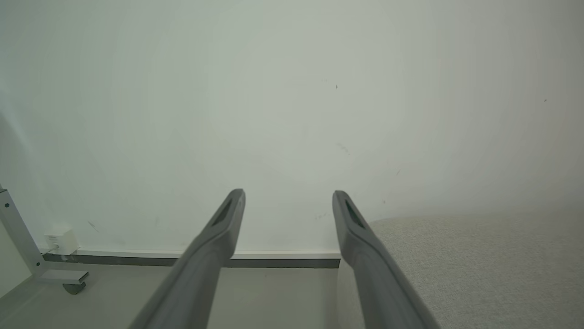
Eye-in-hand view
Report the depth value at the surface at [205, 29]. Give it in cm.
About 54.5 centimeters.
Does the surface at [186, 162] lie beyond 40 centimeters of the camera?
yes
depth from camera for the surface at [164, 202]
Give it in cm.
That's 74.3 centimeters.
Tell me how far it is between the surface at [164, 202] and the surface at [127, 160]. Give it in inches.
My estimate is 6.8 inches.
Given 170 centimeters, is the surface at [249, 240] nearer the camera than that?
yes
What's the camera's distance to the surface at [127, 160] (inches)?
It's roughly 27.3 inches from the lens.
